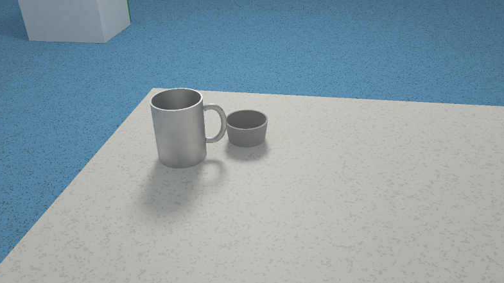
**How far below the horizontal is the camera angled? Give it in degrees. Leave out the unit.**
31

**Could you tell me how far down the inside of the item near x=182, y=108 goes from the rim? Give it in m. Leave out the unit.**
0.106

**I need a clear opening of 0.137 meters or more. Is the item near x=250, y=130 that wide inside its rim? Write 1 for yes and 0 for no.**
0

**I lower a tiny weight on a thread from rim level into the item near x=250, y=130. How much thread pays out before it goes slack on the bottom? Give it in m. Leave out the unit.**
0.033

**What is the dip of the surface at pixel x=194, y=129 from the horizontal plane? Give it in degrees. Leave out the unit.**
90

